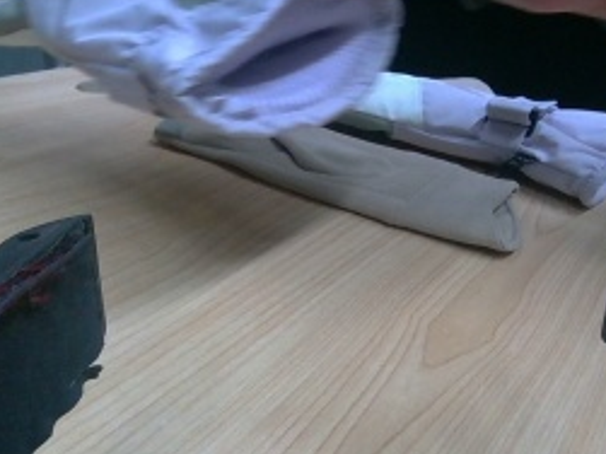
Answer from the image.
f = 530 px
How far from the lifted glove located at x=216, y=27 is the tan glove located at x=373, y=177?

Approximately 15.4 cm.

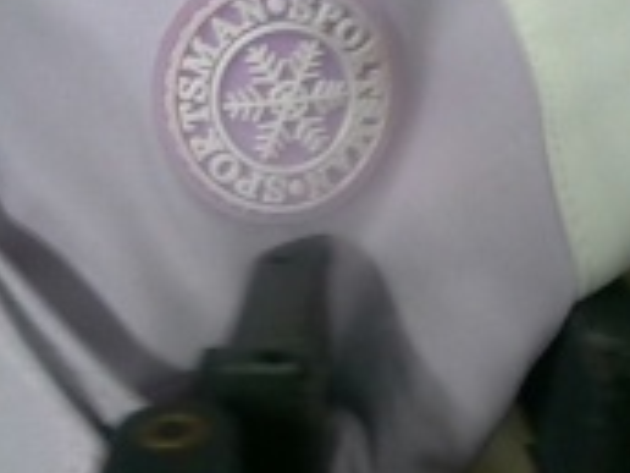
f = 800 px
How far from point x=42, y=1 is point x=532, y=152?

Approximately 5.8 cm.

